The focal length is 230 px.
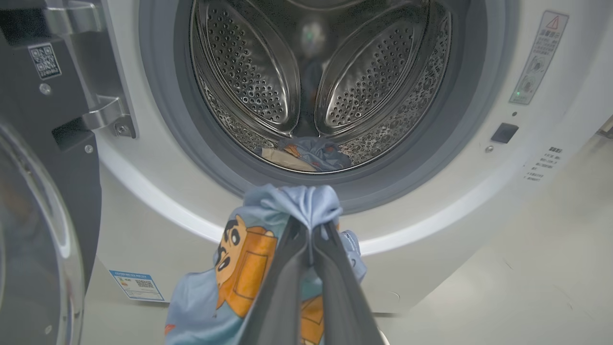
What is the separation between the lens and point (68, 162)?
18.1 centimetres

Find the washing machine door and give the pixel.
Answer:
(29,216)

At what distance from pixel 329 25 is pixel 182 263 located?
1.694 ft

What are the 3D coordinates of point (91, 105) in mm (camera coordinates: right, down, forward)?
(-187, -67, 199)

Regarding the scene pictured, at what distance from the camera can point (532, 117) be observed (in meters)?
0.240

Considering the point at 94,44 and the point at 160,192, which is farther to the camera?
the point at 160,192

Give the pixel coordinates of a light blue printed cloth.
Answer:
[292,201]

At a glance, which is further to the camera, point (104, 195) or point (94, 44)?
point (104, 195)

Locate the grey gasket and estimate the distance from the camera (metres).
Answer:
(163, 110), 0.226 metres

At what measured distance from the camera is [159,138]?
0.807 feet

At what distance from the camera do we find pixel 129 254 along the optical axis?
0.341m

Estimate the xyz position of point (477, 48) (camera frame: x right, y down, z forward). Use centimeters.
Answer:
(16.0, -12.5, 21.4)

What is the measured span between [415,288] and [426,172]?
27.8 cm

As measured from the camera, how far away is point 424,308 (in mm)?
644

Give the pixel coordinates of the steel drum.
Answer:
(253, 72)

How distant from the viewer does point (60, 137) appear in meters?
0.180

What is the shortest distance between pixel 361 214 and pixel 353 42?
1.259 feet

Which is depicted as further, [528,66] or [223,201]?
[223,201]

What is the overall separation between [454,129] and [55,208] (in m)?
0.368

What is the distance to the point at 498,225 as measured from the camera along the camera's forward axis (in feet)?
1.074

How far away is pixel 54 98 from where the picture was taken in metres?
0.161
